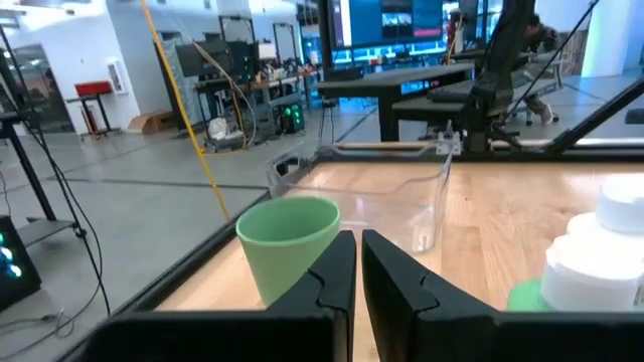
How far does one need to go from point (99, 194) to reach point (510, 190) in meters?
3.934

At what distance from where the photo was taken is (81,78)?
556.4 cm

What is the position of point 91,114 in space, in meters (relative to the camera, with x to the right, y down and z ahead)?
(-4.139, -1.244, 5.719)

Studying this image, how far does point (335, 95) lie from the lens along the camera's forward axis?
4.334ft

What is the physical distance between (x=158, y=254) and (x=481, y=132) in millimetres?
2128

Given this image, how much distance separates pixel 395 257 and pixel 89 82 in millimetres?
7098

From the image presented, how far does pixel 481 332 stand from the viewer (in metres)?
0.039

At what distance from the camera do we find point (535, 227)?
1.425 feet

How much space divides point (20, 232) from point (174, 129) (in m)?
3.857

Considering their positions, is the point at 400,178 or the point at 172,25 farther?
the point at 172,25

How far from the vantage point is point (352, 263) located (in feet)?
0.261

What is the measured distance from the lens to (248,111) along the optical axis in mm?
4704

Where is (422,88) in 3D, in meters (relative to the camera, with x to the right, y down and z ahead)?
(0.373, -0.364, 1.243)

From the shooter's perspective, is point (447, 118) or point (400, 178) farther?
point (447, 118)

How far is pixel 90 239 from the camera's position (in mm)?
2457

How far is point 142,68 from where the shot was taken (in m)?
5.650

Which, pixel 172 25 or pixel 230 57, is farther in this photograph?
pixel 172 25

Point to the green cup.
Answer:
(287, 241)
